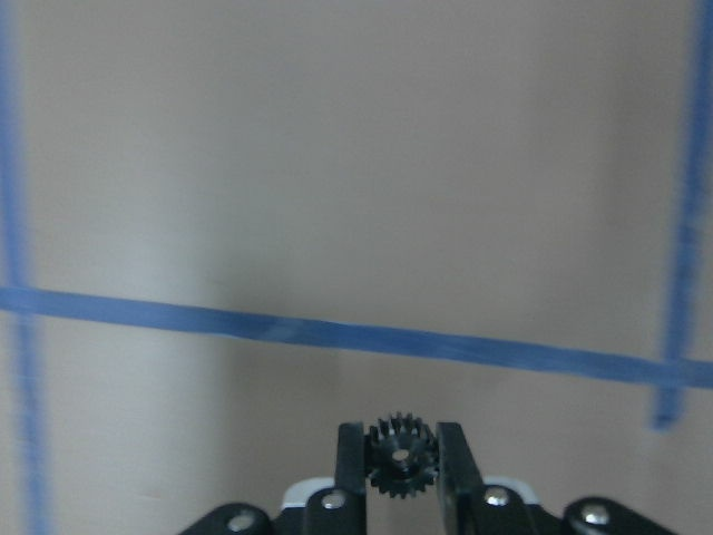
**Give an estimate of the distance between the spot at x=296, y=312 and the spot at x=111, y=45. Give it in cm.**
Approx. 12.0cm.

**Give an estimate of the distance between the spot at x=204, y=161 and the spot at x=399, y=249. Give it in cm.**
Approx. 8.0cm.

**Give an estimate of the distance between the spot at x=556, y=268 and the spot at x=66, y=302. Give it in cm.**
Approx. 19.0cm.

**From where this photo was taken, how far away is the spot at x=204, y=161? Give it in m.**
Approx. 0.194m.

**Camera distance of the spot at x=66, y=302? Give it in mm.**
Approx. 206mm.

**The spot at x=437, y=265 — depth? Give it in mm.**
Approx. 191mm.

